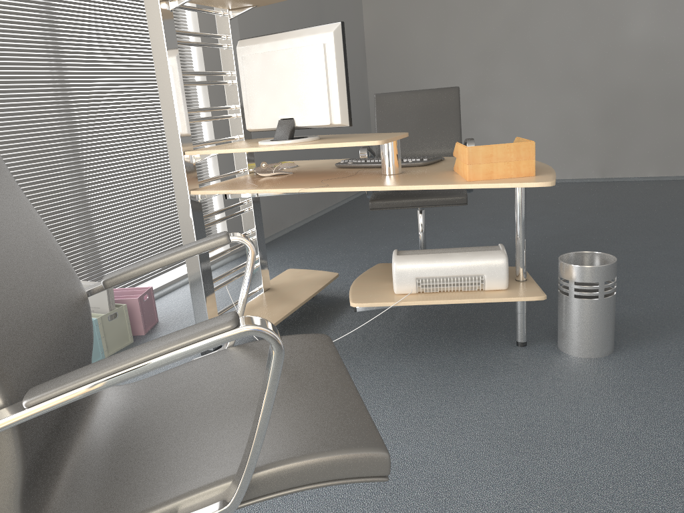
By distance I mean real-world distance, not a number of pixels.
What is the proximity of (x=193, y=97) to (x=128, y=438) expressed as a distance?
3.23m

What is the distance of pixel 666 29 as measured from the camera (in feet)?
17.9

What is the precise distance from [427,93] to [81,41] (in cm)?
185

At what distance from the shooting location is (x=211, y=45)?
8.40 feet

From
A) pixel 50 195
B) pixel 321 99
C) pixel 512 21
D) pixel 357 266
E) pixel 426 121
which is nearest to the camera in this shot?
pixel 321 99

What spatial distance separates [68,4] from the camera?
2.96 meters

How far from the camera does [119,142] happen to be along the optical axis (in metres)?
3.30

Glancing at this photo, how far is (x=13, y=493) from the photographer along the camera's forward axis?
0.77m

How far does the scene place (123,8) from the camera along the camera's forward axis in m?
3.30

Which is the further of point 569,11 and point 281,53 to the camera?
point 569,11

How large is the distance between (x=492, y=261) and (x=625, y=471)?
0.85 metres

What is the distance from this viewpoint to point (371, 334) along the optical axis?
2.67m

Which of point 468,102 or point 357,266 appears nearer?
point 357,266

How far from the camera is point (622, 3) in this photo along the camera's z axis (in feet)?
18.1

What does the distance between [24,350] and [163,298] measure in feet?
8.82

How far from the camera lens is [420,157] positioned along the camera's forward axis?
2.59 meters

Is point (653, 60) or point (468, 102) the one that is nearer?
point (653, 60)

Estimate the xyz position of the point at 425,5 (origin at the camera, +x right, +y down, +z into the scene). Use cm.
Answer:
(88, -263, 620)

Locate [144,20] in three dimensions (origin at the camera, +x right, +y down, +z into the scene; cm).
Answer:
(-115, -138, 345)

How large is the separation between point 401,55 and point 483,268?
4.77 metres

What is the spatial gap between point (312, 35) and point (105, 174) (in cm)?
159

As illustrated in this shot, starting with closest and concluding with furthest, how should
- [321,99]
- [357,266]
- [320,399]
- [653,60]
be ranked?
[320,399], [321,99], [357,266], [653,60]

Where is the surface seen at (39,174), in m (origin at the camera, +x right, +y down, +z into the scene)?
(-1.44, -0.39, 2.82)
